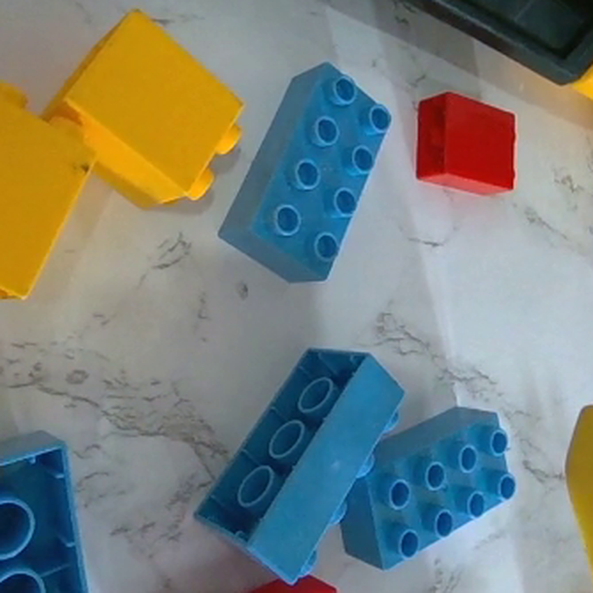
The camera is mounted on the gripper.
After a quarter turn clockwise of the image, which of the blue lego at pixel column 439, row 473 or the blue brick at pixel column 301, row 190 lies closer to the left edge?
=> the blue lego
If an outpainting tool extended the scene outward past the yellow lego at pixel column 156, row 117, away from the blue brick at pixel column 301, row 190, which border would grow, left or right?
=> left
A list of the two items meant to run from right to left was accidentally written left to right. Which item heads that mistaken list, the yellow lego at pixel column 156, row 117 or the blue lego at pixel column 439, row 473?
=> the yellow lego
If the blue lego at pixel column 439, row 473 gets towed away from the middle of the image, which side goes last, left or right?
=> left
